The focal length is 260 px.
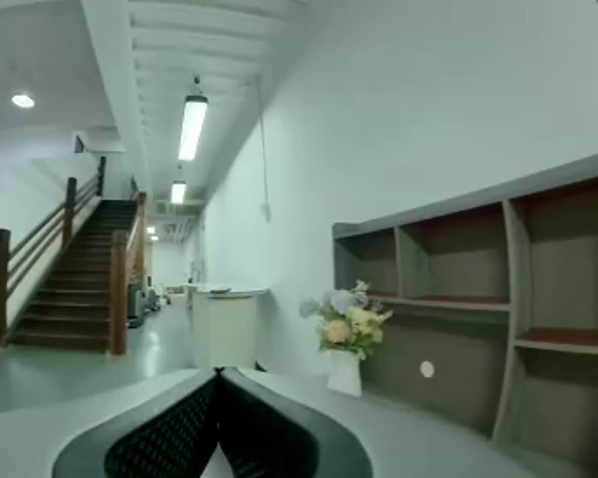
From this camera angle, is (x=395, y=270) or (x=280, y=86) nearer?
(x=395, y=270)

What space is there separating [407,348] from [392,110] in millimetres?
802

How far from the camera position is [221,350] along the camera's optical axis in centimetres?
140.8

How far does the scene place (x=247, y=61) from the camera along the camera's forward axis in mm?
1980

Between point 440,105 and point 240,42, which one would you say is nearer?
point 440,105

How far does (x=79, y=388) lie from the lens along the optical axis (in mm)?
1226

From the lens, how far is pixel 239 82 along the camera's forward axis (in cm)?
222.4

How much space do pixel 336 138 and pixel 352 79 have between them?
270mm

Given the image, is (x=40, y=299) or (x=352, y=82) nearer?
(x=352, y=82)

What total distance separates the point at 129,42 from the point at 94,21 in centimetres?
31.4

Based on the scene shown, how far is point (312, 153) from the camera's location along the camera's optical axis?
1.414 metres

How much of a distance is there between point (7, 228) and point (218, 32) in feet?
10.170

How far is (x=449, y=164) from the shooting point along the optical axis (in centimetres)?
73.4

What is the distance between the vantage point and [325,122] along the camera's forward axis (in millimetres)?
1283

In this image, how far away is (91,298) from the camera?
2.508 m

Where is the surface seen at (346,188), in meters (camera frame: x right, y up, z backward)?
(0.211, 0.217, -1.164)

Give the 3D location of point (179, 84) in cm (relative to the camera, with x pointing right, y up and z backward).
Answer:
(-102.1, 146.7, -204.9)

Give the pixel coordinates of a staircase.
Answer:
[77,261]
